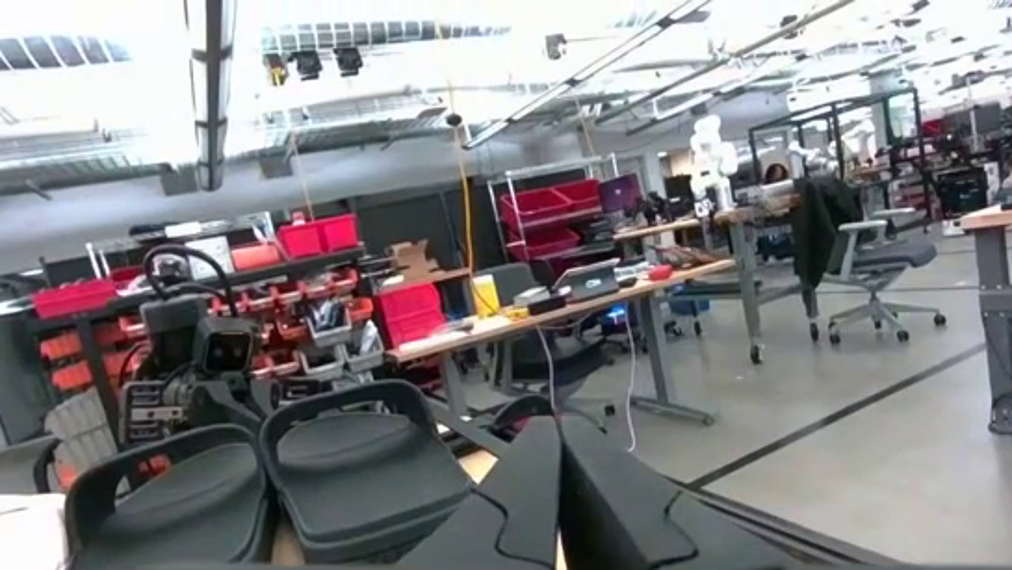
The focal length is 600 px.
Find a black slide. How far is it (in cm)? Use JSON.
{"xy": [197, 517], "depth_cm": 29.3}
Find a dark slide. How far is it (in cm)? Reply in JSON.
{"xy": [370, 479], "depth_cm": 28.2}
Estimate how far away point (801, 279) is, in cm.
366.2
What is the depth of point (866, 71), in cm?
473.0
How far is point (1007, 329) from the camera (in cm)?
218.3
